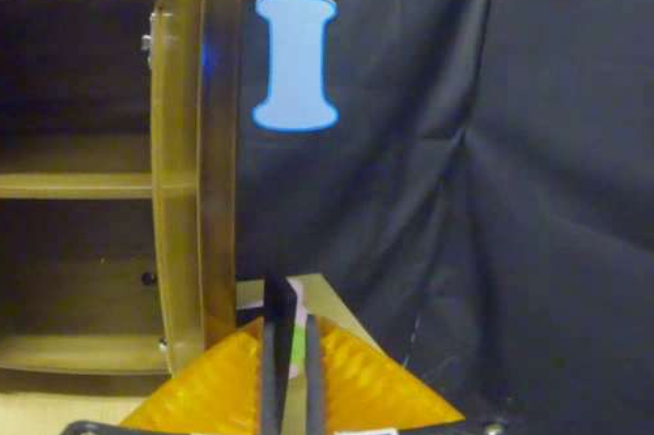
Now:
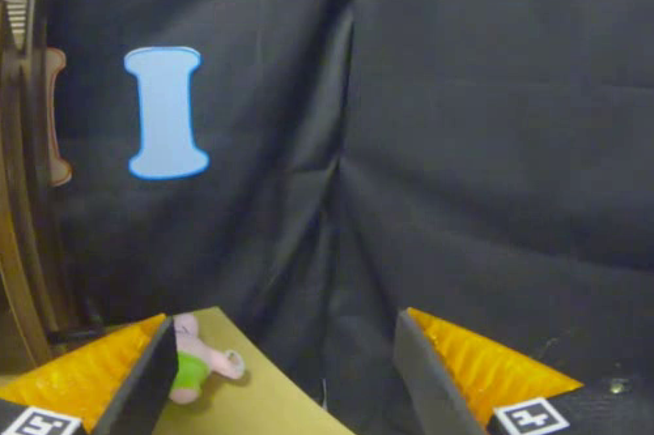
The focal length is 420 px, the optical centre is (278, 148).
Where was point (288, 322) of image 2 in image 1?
[387, 296]
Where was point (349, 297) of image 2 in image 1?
[451, 277]
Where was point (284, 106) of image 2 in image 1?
[418, 69]
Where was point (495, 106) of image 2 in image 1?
[635, 92]
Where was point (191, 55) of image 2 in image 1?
[327, 4]
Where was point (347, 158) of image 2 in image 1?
[473, 131]
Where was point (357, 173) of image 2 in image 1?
[482, 147]
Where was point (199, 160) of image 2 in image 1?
[327, 114]
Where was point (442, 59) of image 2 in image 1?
[585, 37]
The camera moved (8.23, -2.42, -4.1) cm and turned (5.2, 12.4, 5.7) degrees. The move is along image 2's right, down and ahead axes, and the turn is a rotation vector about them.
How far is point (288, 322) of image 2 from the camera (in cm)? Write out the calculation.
Same point in image 1: (387, 296)
Lens distortion: too large to triangulate
Depth ≈ 112.6 cm
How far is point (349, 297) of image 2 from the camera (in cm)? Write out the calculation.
Same point in image 1: (451, 277)
Lens distortion: too large to triangulate
Depth ≈ 114.6 cm
